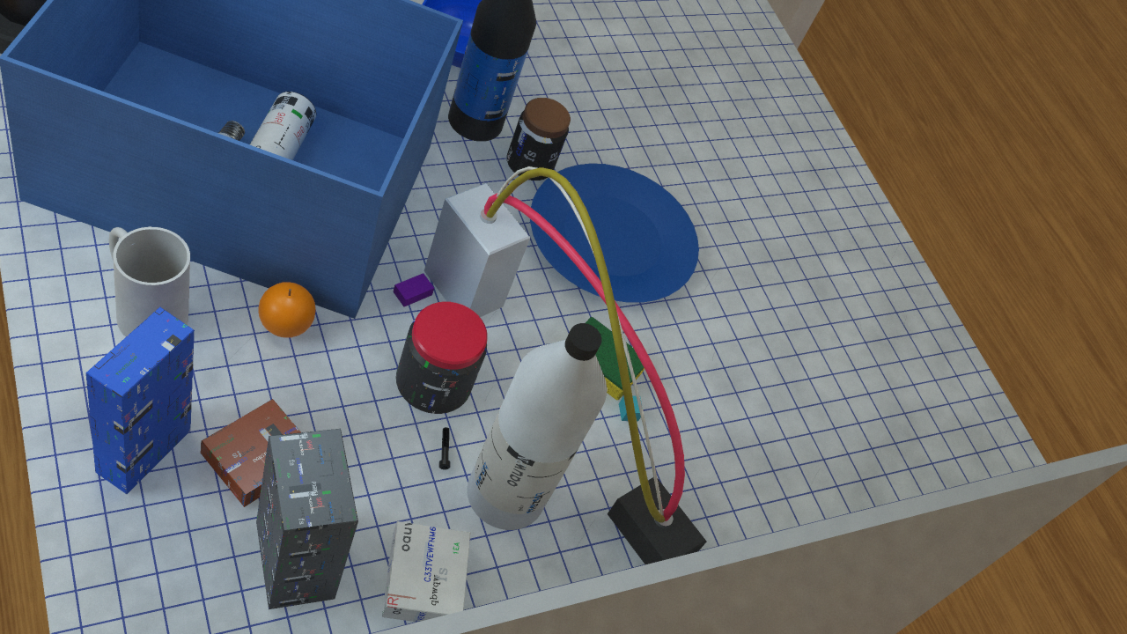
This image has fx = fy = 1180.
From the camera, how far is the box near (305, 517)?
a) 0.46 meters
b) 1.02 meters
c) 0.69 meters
b)
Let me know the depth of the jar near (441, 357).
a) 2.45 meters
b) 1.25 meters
b)
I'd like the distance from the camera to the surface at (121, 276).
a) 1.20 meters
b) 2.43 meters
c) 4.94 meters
a)
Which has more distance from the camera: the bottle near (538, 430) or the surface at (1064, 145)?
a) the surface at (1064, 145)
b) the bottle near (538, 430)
a)
